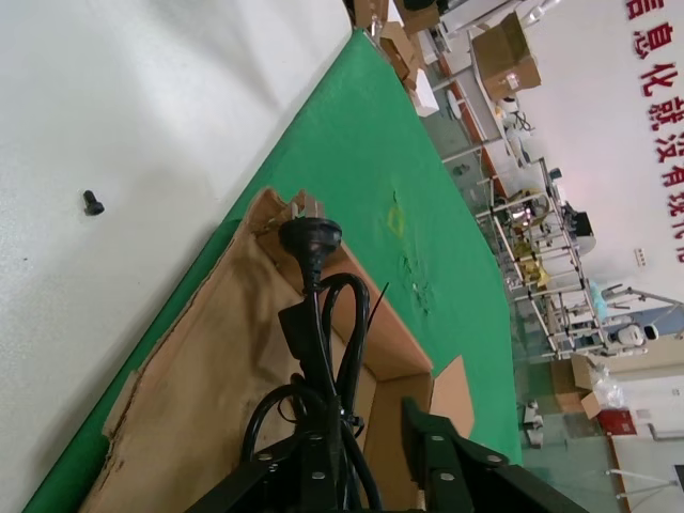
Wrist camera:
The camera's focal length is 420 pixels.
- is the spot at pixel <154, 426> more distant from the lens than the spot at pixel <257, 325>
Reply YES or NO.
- NO
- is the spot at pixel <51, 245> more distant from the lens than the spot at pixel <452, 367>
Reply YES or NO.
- NO
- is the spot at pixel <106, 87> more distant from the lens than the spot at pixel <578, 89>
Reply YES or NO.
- NO
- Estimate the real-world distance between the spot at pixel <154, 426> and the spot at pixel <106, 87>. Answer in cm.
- roughly 18.5cm
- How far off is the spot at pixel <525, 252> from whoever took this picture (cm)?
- roughly 439.1cm
